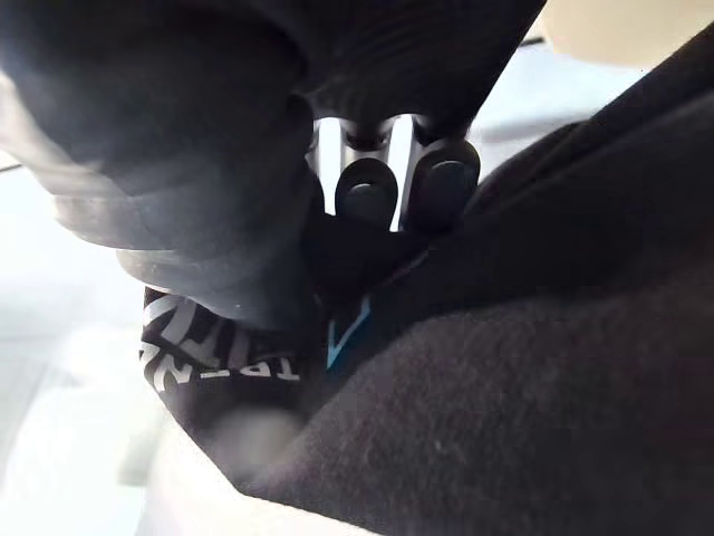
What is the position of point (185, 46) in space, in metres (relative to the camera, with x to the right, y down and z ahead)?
(-0.016, -0.024, 0.034)

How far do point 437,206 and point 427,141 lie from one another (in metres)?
0.019

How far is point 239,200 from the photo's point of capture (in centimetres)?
4.8

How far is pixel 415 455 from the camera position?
0.207 ft

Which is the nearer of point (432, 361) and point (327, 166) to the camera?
point (432, 361)

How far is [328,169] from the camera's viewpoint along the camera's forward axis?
0.320 feet

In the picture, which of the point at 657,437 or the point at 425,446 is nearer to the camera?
the point at 657,437

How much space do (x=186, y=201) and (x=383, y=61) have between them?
0.119 feet

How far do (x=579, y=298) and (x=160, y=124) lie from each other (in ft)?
0.175

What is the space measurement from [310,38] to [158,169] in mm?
24

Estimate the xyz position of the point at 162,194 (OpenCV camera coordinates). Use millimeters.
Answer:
(-24, -11, 43)

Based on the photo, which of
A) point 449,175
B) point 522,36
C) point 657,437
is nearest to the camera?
point 657,437

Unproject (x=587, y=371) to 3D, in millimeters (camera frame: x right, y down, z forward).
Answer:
(26, 10, 37)

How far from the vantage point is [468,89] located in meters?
0.062

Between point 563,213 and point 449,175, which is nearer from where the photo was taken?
point 563,213

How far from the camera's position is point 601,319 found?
3.9 centimetres

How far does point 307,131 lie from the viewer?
0.164 feet

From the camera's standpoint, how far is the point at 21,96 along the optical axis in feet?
0.104

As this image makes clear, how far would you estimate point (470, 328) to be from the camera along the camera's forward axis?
5.1 centimetres

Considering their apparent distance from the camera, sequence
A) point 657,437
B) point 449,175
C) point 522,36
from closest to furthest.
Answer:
point 657,437, point 522,36, point 449,175

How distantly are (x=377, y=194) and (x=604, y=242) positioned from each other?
58mm

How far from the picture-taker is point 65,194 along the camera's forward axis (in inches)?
1.67
